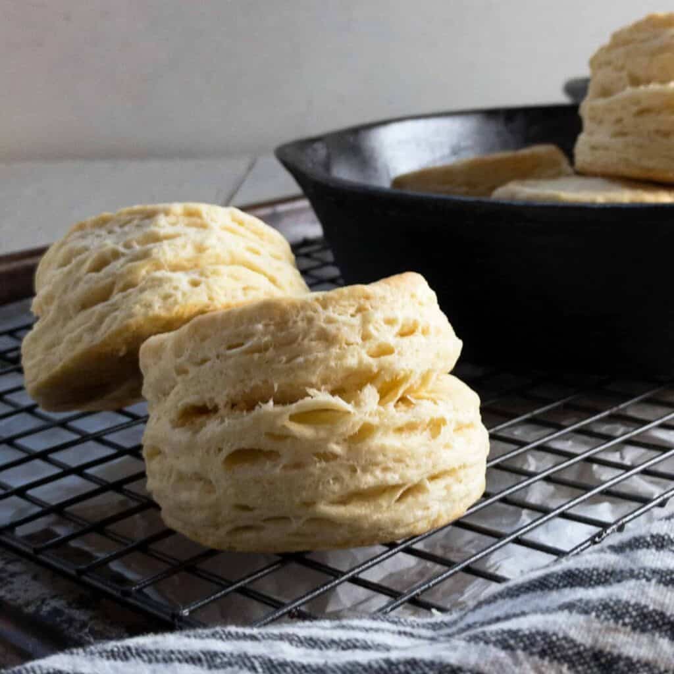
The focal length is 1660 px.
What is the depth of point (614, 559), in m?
0.28
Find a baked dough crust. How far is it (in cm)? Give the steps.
Pixel: (312, 421)
Edges: (143, 440), (477, 405)
Size in pixels = √((477 − 143)² + (440 − 405)²) = 336 px
True size ≈ 6.4 cm
Depth = focal length × true size / size in pixels = 1660 × 6.4 / 336 = 31.6 cm
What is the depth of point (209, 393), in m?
0.32
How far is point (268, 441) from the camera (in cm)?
31.2
